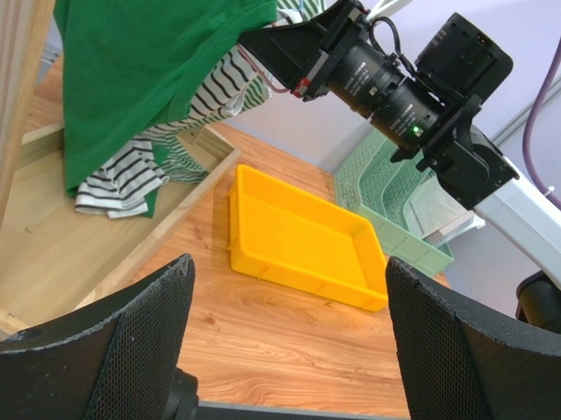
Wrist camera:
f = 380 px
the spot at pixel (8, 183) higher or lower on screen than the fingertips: higher
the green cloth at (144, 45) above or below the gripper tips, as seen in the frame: above
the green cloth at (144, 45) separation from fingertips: 37.4 cm
